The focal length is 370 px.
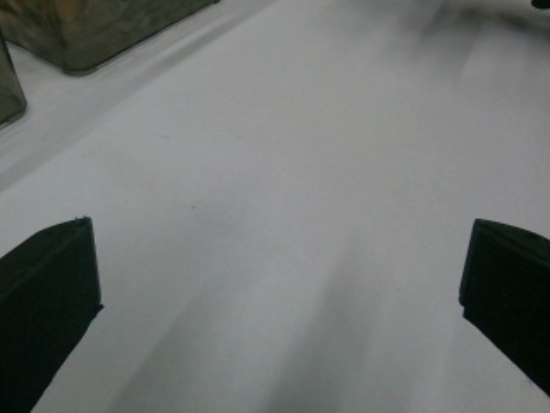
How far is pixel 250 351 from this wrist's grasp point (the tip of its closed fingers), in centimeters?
4.5

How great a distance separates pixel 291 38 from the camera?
269 mm

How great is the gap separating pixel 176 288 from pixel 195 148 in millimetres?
75

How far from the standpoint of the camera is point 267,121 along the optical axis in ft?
0.675

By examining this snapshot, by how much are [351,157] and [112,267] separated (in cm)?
13.0

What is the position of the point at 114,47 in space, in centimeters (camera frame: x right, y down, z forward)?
(-9.2, -9.1, 20.5)

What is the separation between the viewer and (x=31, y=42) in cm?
19.2

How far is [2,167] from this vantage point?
150 mm

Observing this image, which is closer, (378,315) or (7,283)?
(7,283)

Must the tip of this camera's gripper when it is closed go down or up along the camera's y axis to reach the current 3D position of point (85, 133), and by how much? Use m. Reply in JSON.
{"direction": "up", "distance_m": 0.043}

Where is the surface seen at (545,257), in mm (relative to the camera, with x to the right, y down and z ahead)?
(48, 9, 71)

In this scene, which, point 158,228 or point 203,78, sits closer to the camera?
point 158,228

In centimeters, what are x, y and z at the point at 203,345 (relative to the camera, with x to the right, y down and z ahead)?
(-2.4, 4.7, 12.5)

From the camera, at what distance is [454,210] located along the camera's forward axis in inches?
7.53

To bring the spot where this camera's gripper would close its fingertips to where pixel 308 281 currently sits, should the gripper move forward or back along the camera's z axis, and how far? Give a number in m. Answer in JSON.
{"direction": "forward", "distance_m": 0.035}

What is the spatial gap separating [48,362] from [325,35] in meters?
0.280

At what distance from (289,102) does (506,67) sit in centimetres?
19.8

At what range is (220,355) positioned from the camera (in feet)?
0.407

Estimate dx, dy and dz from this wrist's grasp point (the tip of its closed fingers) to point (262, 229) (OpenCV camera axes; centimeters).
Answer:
(-0.6, 0.2, 4.6)

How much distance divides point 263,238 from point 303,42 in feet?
0.574

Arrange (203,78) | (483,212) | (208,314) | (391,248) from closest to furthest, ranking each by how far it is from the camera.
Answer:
1. (208,314)
2. (391,248)
3. (483,212)
4. (203,78)

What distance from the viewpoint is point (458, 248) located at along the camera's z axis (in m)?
0.176

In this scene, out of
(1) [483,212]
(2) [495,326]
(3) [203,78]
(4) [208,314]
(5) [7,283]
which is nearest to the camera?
(5) [7,283]

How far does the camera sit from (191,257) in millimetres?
144

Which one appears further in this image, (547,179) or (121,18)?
(547,179)

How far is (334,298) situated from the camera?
0.481 feet

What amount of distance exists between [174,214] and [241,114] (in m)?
0.077
